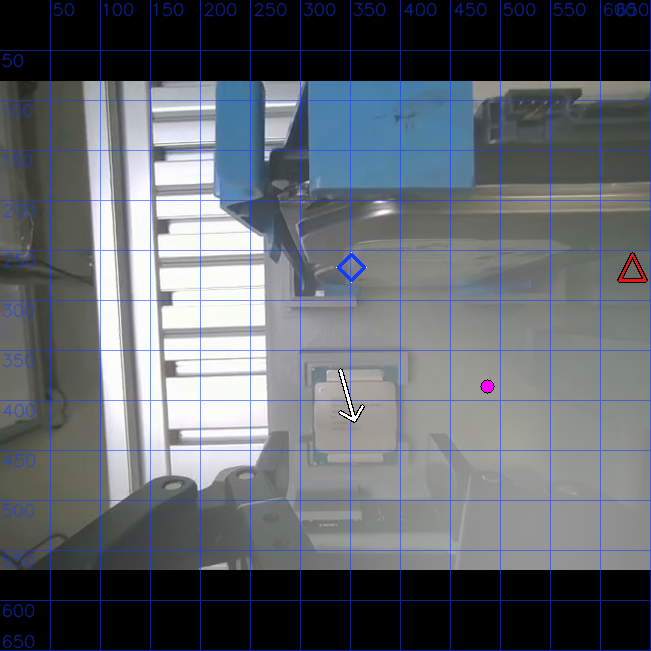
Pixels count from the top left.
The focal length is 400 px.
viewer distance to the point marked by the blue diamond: 14.0 centimetres
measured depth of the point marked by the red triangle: 18.9 centimetres
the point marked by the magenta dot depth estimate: 21.6 centimetres
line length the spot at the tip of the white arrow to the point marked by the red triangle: 15.3 centimetres
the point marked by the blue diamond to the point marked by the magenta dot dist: 12.1 centimetres
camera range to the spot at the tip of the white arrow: 20.6 centimetres
